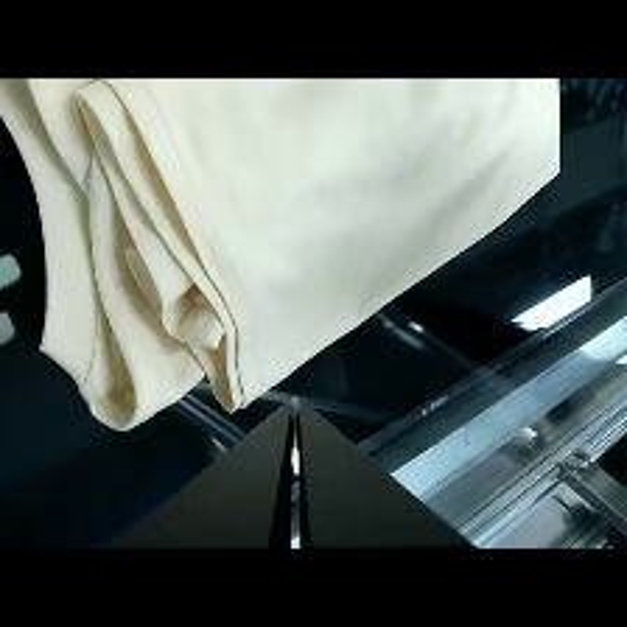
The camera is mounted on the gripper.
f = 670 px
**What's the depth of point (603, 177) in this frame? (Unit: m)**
0.548 meters

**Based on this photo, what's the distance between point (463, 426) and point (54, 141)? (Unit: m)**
0.367 meters

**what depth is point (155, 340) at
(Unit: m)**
0.330 meters

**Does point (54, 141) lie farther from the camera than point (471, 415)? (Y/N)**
N

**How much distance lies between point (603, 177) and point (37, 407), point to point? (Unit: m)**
0.467 meters

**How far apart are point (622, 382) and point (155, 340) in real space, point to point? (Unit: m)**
0.503 meters

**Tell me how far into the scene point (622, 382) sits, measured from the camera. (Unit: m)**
0.649 meters

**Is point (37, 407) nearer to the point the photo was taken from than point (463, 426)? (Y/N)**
Y

